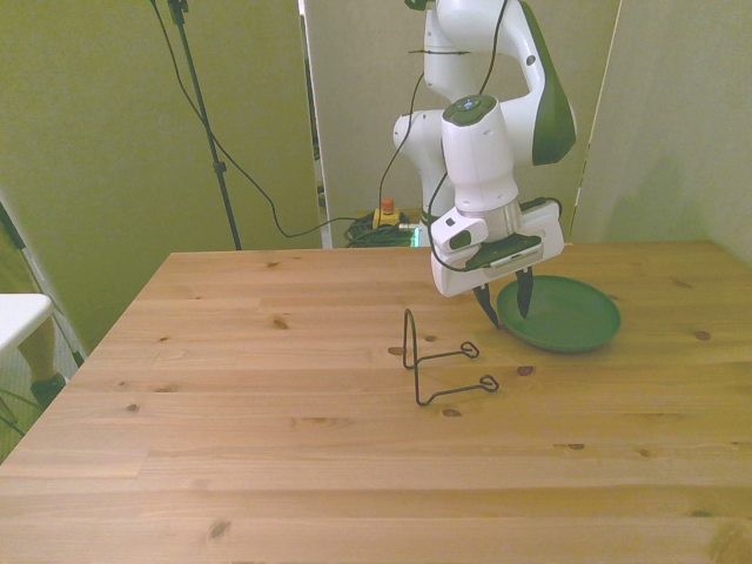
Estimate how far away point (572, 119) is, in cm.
61.0
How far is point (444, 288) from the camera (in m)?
0.67
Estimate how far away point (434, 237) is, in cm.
65.4
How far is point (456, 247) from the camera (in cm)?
62.9
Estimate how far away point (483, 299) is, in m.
0.71
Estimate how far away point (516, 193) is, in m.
0.61
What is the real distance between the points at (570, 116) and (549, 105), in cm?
3.2
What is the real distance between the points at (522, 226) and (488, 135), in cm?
14.6
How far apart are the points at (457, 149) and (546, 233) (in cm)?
19.8
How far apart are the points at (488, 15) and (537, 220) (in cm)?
30.9
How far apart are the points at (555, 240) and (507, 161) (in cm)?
16.4
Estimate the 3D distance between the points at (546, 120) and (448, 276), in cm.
24.4
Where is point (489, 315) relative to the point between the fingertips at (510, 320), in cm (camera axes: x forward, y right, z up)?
-2.8, -4.1, 1.0
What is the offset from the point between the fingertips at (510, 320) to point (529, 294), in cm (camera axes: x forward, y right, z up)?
-3.1, 2.0, 4.3
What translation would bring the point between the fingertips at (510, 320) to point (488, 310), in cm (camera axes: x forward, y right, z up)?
-3.3, -4.4, 1.7
